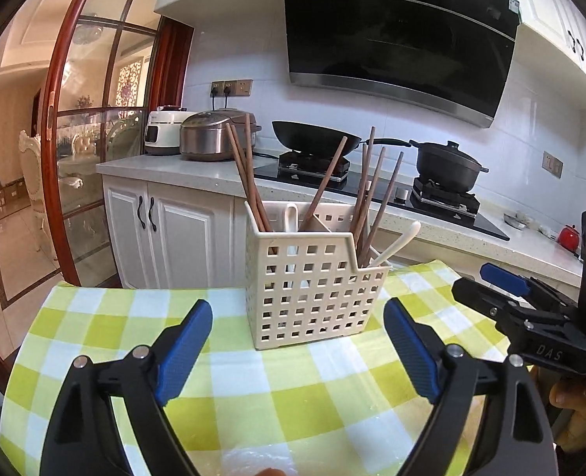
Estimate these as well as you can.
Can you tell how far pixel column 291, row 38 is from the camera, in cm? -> 71.7
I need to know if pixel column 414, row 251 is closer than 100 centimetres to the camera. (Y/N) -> Y
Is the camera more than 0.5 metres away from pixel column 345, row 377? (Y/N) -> N
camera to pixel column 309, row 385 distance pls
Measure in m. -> 0.211
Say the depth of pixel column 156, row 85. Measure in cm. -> 102.6
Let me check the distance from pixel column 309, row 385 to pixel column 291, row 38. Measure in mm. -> 1069
